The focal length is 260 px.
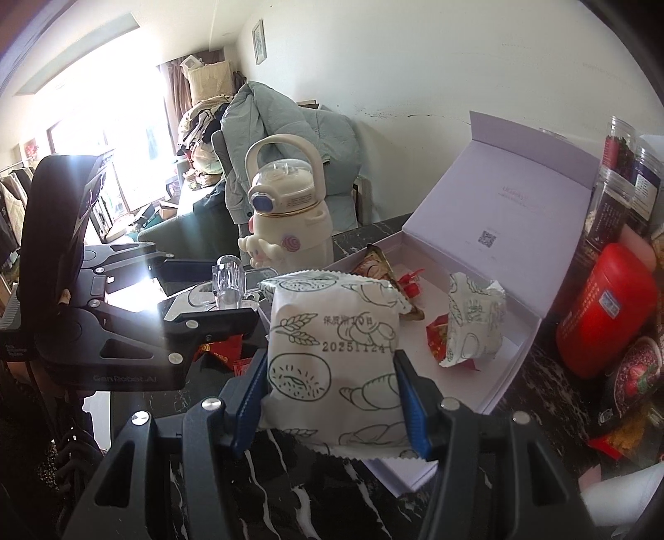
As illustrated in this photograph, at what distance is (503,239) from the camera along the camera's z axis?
0.850ft

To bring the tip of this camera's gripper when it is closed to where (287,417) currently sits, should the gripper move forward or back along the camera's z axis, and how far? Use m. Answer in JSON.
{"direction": "back", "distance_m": 0.040}

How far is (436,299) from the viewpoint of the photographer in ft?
1.044

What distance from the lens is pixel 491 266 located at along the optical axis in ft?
0.847

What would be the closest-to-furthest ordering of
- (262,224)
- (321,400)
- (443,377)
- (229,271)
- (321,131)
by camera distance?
(321,400), (229,271), (443,377), (262,224), (321,131)

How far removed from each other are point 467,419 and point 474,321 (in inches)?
5.95

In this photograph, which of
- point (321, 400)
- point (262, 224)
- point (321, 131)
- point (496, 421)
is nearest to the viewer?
point (496, 421)

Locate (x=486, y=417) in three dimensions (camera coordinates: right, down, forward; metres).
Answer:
(0.054, 0.045, 0.068)

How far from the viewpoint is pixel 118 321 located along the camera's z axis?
98 millimetres

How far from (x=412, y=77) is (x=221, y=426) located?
0.798 metres

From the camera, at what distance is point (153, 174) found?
2.719 m

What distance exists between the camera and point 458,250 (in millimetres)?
289

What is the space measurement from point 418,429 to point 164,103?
3878mm

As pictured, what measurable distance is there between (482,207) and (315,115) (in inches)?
31.38

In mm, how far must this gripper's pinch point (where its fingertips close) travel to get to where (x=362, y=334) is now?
35

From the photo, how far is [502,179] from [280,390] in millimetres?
384

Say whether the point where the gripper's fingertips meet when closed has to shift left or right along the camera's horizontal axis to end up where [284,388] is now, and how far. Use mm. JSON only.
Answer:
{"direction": "left", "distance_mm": 19}

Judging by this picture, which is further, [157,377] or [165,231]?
[165,231]

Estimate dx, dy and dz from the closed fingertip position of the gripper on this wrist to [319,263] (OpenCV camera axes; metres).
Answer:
(-0.014, -0.066, 0.189)

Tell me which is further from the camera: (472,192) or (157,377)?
(472,192)

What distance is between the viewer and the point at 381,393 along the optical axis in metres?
0.090

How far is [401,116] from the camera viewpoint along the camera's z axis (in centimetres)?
61.3

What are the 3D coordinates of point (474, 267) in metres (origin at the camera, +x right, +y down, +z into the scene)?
(0.174, -0.024, 0.270)

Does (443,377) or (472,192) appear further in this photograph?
(472,192)

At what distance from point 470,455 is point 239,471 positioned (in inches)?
8.58

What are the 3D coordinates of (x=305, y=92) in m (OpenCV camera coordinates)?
(-0.128, -1.027, 1.054)

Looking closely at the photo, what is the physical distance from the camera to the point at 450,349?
208mm
